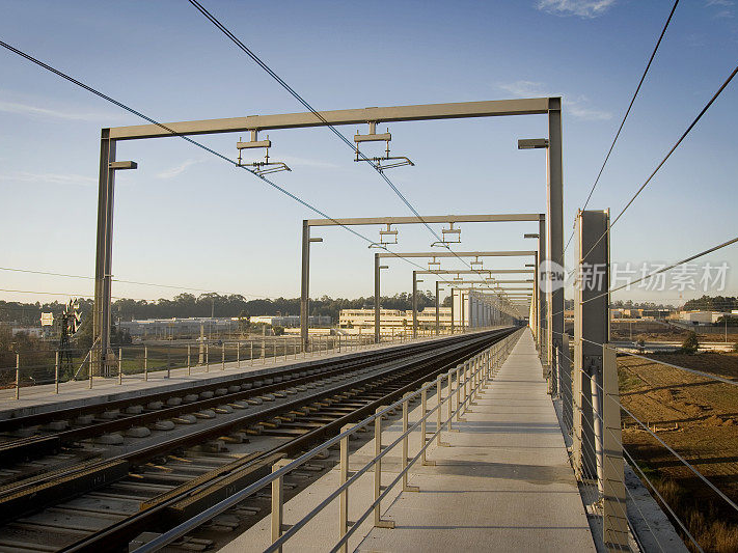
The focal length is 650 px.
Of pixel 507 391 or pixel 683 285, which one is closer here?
pixel 683 285

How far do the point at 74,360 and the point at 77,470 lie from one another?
11.9 metres

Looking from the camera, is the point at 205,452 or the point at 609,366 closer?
the point at 609,366

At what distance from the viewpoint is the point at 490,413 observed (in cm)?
1264

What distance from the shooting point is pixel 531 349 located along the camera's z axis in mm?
44731

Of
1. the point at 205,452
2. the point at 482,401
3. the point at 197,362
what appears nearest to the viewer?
the point at 205,452

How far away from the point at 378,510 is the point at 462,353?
35.3m

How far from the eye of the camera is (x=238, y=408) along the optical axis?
14392mm

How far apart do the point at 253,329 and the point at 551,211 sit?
1809 centimetres

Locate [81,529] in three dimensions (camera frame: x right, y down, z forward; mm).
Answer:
(-2722, 2398, 6070)

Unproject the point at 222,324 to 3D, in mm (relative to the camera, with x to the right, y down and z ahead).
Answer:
(-6340, 2068, 27913)

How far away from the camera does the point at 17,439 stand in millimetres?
9975

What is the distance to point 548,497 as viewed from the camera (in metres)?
6.55

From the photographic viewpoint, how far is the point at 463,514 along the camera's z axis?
232 inches

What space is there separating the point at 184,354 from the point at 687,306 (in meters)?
21.2

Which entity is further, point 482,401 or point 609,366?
point 482,401

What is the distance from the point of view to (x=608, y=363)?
528cm

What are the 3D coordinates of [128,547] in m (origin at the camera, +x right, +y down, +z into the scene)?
(-2.05, 2.30, 5.46)

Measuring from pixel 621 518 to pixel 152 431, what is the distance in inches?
337

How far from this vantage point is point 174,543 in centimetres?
592

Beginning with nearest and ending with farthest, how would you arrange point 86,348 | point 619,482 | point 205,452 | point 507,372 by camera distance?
point 619,482, point 205,452, point 86,348, point 507,372

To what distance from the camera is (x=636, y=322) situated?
15.0 feet

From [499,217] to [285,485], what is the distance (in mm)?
28397
